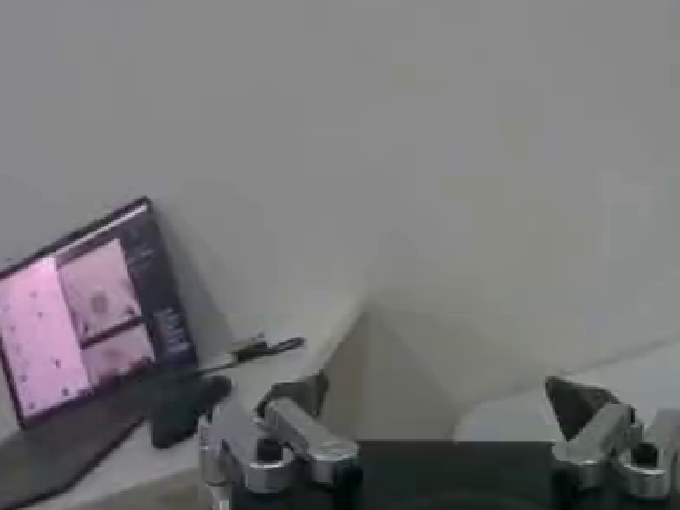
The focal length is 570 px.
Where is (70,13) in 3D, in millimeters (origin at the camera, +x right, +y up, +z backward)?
(-369, 336, -835)

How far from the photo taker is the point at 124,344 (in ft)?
2.910

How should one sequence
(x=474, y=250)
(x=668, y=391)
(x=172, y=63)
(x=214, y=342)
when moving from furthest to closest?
(x=214, y=342) > (x=172, y=63) > (x=474, y=250) > (x=668, y=391)

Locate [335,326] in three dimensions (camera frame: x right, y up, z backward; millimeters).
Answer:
(-3, -87, -704)

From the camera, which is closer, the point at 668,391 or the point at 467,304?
the point at 668,391

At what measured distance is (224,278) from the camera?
34.28 inches

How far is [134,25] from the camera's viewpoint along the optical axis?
0.806 meters

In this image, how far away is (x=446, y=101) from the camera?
69.0 cm

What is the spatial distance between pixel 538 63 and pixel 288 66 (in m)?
0.315

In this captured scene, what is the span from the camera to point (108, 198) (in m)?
0.900

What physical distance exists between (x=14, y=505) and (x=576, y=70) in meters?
0.761

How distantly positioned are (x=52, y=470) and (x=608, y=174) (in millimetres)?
712

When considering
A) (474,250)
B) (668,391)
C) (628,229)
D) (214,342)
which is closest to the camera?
(668,391)

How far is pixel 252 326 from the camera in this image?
87.9cm

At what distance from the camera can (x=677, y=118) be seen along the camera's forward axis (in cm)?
60.5

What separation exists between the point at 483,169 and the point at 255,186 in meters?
0.315

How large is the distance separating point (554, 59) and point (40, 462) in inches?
30.18

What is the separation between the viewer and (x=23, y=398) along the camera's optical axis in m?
0.988

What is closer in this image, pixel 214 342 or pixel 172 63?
pixel 172 63

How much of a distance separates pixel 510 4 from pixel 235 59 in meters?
0.361

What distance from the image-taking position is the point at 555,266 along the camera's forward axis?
0.701 m

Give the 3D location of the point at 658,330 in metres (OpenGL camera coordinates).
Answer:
(0.401, -0.095, -0.676)

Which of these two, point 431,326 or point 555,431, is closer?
point 555,431
